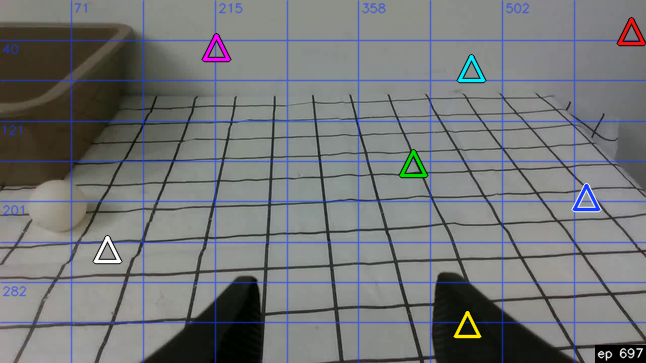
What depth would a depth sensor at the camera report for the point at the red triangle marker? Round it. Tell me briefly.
Estimated at 22 in.

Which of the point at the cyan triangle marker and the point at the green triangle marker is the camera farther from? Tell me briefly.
It's the point at the cyan triangle marker.

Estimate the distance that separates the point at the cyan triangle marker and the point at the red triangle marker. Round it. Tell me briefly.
Straight line: 7 in.

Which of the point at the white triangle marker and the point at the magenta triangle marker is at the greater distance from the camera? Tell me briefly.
The point at the magenta triangle marker lies farther out.

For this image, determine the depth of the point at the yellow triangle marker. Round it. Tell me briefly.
It's roughly 4 in from the lens.

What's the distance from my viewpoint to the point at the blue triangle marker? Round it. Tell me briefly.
Maybe 16 in.

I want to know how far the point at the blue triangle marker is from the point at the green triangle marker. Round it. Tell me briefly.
About 6 in, straight-line.

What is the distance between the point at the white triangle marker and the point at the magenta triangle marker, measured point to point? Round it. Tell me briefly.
The distance is about 11 in.

